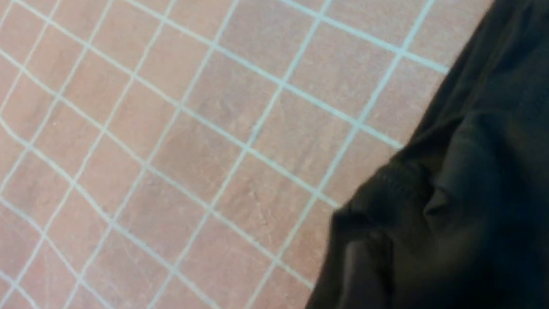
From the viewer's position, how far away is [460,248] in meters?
0.175

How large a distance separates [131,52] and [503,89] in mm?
187

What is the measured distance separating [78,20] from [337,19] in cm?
16.1

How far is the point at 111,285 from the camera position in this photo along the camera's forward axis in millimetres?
251

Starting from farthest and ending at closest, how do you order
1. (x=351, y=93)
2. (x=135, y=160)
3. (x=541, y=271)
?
(x=135, y=160), (x=351, y=93), (x=541, y=271)

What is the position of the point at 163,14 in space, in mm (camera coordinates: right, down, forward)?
(-60, -76, 251)

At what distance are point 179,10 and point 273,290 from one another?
0.497ft

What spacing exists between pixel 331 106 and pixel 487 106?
0.208ft

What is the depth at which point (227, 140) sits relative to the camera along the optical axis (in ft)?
0.746

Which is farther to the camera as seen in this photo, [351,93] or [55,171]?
[55,171]

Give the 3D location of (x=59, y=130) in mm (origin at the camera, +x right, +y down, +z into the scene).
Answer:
(-127, -14, 277)

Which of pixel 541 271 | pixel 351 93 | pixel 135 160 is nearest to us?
pixel 541 271

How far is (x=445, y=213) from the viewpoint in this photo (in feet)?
0.592

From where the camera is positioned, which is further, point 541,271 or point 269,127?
point 269,127

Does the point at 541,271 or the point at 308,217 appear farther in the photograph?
the point at 308,217

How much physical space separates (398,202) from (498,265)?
43 mm

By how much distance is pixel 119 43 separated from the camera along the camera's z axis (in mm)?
262

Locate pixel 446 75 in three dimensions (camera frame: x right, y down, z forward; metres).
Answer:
(0.070, -0.032, 0.189)

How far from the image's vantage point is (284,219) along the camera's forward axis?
0.700 ft

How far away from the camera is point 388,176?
0.194m

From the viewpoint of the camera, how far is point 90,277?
258mm

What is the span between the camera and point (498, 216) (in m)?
0.176

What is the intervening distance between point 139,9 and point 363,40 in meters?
0.130
